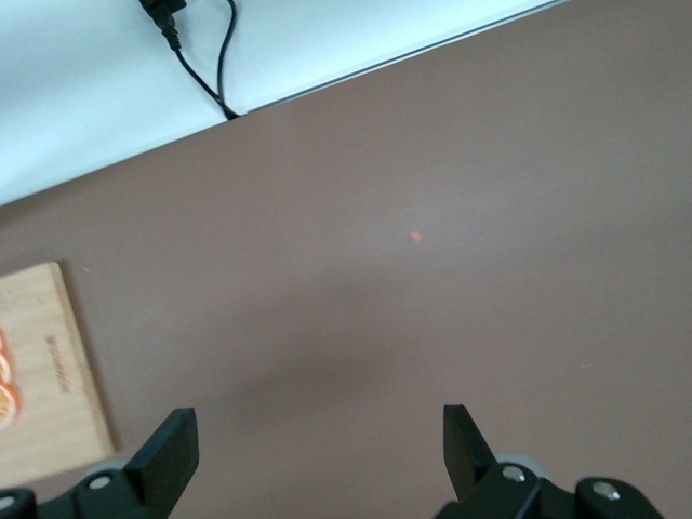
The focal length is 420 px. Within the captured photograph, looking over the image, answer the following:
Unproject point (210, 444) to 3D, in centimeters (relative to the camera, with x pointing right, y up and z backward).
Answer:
(-16.0, -21.2, -48.0)

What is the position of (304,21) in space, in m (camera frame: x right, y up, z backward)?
(-0.050, 0.273, -0.472)

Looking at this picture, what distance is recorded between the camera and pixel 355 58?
0.466m

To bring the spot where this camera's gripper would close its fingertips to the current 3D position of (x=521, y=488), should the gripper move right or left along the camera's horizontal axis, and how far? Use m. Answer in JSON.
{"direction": "right", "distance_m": 0.052}

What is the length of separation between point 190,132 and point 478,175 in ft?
1.088

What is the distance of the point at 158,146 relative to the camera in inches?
19.28

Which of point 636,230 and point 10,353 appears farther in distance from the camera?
point 10,353

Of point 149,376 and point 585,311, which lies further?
point 149,376

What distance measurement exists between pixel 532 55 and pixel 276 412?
48.8 centimetres

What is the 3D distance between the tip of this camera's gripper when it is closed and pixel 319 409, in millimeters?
325

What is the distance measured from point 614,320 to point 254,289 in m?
0.394

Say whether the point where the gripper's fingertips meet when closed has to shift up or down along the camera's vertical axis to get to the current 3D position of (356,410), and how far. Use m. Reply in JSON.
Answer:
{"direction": "down", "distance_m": 0.107}

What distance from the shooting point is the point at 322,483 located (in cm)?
46.8

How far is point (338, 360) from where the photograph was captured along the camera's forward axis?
0.468 metres

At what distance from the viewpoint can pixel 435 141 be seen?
0.462 meters

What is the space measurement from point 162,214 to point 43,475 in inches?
13.28

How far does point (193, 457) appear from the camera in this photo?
0.477 ft

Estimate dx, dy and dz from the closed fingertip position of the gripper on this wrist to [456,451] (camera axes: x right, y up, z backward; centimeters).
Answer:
(4.5, 0.0, 3.4)

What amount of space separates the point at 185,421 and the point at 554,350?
1.369ft

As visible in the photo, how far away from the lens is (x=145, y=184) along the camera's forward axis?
0.490m

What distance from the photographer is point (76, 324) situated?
49.6 centimetres

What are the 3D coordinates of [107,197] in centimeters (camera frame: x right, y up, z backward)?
(-28.7, 7.6, -49.5)

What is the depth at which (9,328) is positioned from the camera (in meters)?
0.488

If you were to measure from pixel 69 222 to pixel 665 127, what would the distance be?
0.681 meters

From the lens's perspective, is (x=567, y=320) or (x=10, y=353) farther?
(x=10, y=353)
